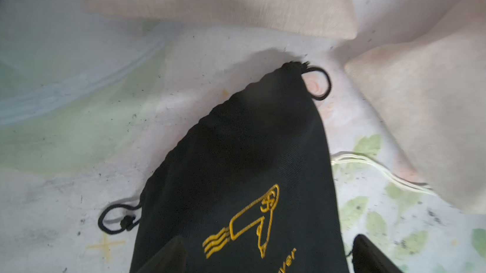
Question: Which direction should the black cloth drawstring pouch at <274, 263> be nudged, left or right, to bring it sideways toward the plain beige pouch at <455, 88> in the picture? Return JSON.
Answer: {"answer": "right"}

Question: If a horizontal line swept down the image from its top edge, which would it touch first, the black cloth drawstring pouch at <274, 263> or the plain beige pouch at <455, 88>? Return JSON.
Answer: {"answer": "the plain beige pouch"}

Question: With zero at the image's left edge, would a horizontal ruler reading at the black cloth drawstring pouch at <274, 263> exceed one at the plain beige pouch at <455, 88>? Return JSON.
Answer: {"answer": "no"}

